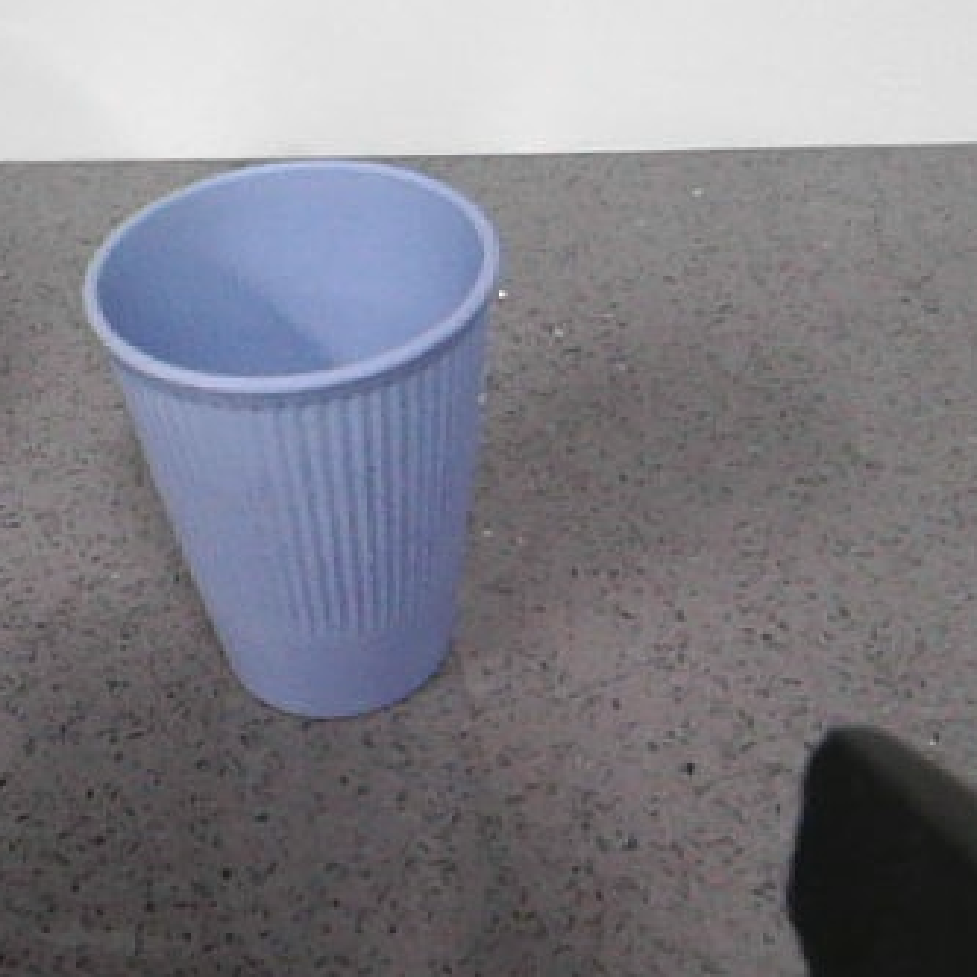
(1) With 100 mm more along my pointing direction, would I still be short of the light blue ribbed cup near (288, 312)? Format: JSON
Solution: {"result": true}
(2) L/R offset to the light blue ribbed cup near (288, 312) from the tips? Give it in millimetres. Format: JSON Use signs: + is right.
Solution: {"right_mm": -5}
